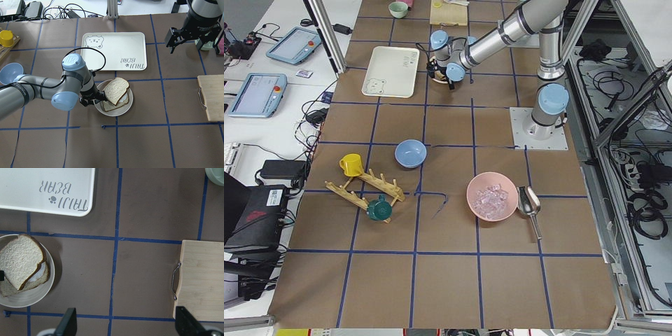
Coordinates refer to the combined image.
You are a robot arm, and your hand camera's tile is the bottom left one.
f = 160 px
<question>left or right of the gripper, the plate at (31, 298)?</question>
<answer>Left</answer>
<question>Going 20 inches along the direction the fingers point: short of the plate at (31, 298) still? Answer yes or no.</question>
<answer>No</answer>
